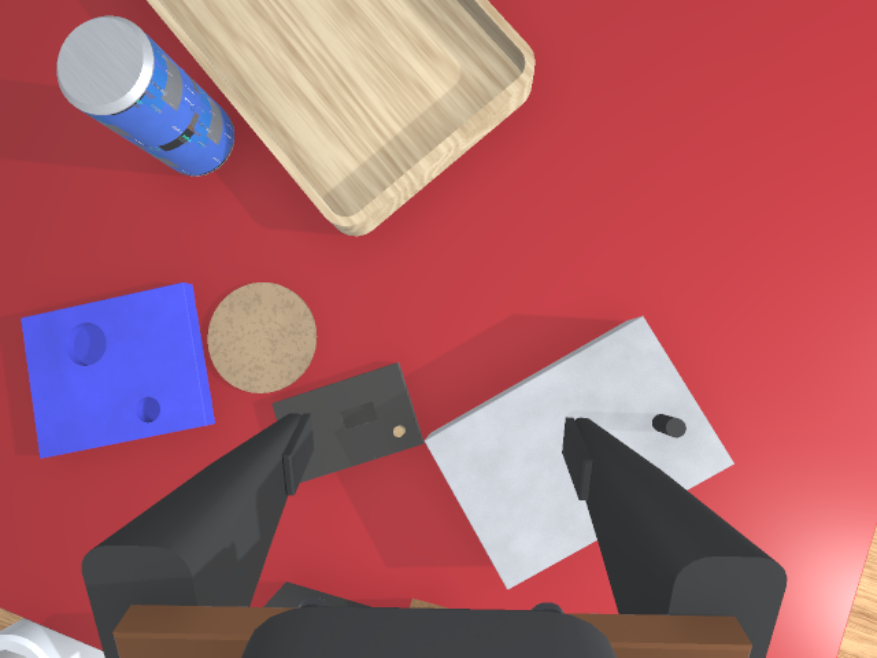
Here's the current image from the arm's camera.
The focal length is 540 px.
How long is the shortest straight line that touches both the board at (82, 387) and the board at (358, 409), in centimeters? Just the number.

5.4

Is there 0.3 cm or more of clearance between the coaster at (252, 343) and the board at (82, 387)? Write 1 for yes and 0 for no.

1

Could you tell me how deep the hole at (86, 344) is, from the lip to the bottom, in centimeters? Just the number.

0.9

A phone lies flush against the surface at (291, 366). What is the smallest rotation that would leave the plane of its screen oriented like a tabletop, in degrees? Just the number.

0

